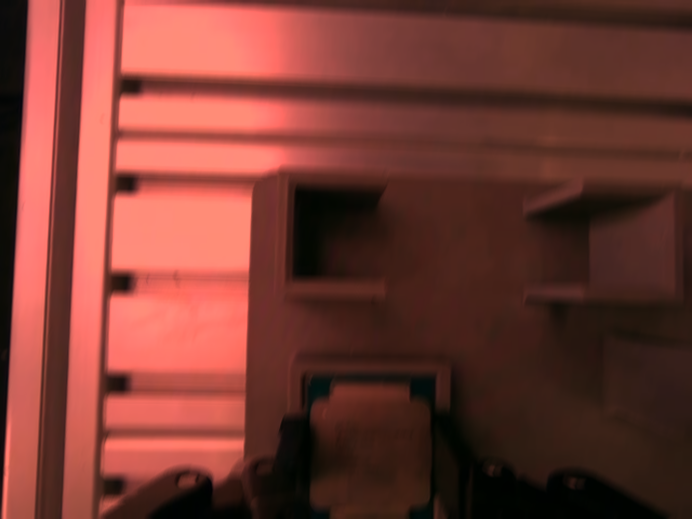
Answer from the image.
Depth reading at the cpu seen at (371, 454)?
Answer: Estimated at 14.8 centimeters.
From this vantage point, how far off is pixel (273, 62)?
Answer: Maybe 17.6 centimeters.
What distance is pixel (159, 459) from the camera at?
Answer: Its depth is about 16.8 centimeters.
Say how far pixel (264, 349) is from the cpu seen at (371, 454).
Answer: roughly 5.4 centimeters
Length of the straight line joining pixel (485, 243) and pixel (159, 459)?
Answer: Around 15.5 centimeters.
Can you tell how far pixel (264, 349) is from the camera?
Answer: Roughly 16.4 centimeters from the viewpoint.
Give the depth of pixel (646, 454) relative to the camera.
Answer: 17.0 centimeters.
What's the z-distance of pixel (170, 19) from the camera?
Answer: The camera is 17.5 centimeters from pixel (170, 19).
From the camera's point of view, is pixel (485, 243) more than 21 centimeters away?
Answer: no
